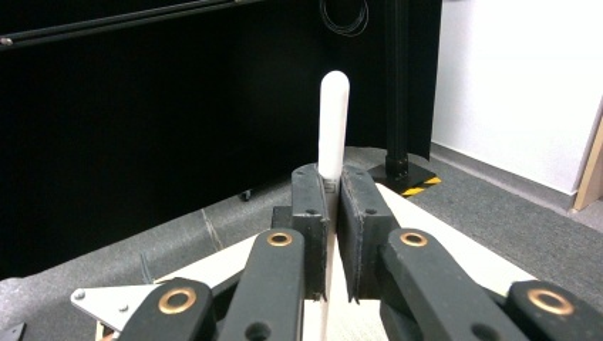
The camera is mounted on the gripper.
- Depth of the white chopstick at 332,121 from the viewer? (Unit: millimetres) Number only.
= 91
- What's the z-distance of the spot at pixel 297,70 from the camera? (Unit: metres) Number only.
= 1.435
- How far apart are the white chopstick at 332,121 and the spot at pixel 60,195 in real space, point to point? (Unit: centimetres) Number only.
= 148.6
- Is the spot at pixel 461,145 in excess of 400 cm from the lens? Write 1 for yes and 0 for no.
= 0
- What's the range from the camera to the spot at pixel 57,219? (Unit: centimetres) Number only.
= 125.6
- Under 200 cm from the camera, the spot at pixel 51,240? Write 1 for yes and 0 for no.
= 1
